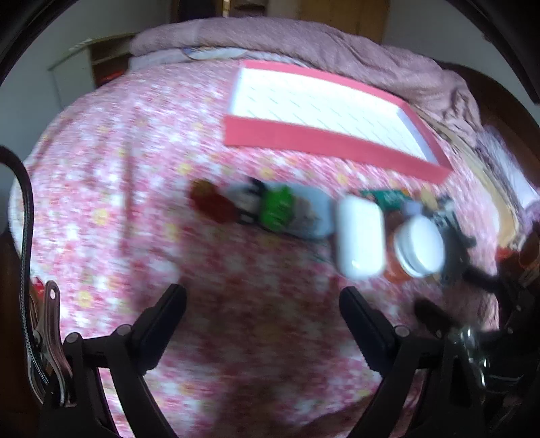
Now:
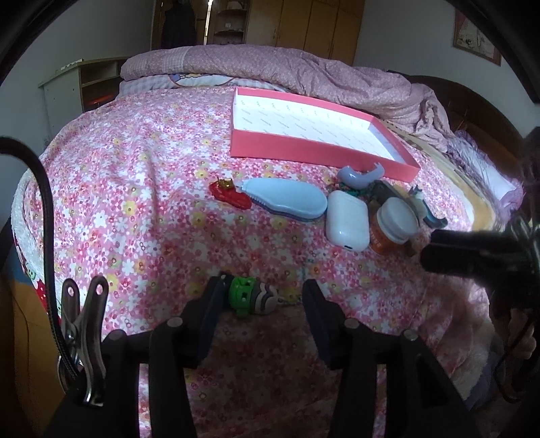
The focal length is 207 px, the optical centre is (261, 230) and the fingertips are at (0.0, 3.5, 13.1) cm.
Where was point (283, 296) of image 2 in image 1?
[259, 336]
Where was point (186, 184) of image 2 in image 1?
[164, 183]
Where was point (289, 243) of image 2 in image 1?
[278, 267]
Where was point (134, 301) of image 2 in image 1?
[106, 320]
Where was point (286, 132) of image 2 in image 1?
[296, 115]
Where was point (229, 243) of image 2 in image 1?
[203, 264]
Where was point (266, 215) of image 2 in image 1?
[254, 229]
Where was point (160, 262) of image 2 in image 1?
[128, 281]
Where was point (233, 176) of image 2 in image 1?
[222, 172]
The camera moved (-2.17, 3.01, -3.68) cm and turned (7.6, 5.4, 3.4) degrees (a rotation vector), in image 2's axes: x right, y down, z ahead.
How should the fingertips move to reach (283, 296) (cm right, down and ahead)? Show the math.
Same point in image 1: (259, 336)
Lens distortion: too large to triangulate
Depth ≈ 13.6 cm
Right of the camera ≈ 1.5 cm
Down from the camera ≈ 4.6 cm
Offset = (right, down, depth) - fingertips = (1.5, 4.6, 13.6) - (0.0, 3.5, 13.1) = (1.5, 1.1, 0.5) cm
Between the fingers? maybe
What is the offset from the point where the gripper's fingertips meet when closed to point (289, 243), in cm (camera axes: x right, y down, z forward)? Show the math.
Same point in image 1: (278, 267)
Lens distortion: small
Without the rotation = (278, 267) rotated by (-7.6, -5.4, -3.4) degrees = (262, 295)
Parallax in y = 295 - 243 = 52 px
Pixels from centre = 295 - 230 = 65 px
Depth = (focal length · move down - pixels from centre · move ahead) / parallax = (207 · 3.01 - 65 · (-3.68)) / 52 = (623.07 - (-239.2)) / 52 = 862.27 / 52 = 16.6 cm
Right of the camera = (x - centre x) · depth / focal length = (289 - 261) · 16.6 / 207 = 2.2 cm
Down from the camera = (y - centre y) · depth / focal length = (243 - 230) · 16.6 / 207 = 1.0 cm
Offset = (right, down, depth) - fingertips = (2.2, 1.0, 16.6) - (0.0, 3.5, 13.1) = (2.2, -2.5, 3.5) cm
Between the fingers? no
